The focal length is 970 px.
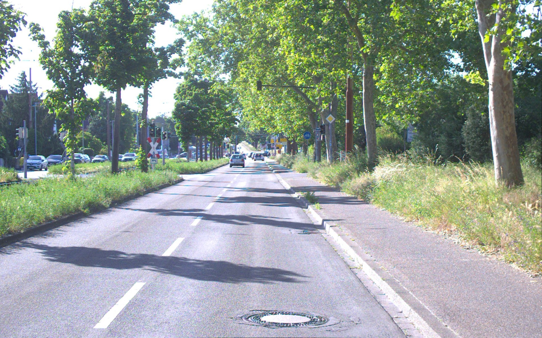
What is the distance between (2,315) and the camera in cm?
890

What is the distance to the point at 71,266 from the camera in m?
12.8

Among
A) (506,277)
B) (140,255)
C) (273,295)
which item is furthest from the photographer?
(140,255)

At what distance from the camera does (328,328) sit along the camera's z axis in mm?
8447

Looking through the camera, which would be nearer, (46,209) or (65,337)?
(65,337)

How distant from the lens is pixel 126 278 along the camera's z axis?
11.6 metres

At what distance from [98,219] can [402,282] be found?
12.0 metres

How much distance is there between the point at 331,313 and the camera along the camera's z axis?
9390 mm

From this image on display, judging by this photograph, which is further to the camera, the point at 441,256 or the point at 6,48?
the point at 6,48

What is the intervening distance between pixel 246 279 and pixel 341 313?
2444 millimetres

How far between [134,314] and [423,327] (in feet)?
8.85

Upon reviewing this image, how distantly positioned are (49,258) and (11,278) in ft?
7.16

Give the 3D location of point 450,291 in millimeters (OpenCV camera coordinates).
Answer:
(1903, 1318, 10137)

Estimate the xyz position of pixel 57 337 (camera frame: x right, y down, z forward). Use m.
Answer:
(-1.74, 1.40, 7.95)

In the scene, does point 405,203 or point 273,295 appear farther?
point 405,203

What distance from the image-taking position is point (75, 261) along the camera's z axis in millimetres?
13268

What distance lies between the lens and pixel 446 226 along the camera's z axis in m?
17.0

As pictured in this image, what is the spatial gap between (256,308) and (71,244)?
686 centimetres

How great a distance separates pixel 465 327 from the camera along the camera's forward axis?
8.20 meters

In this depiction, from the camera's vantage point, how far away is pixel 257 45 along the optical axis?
178 feet

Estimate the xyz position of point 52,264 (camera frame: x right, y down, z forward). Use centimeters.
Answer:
(-290, 132, 1295)

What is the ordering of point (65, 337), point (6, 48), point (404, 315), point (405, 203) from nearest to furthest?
1. point (65, 337)
2. point (404, 315)
3. point (6, 48)
4. point (405, 203)

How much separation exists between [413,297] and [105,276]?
3963 millimetres
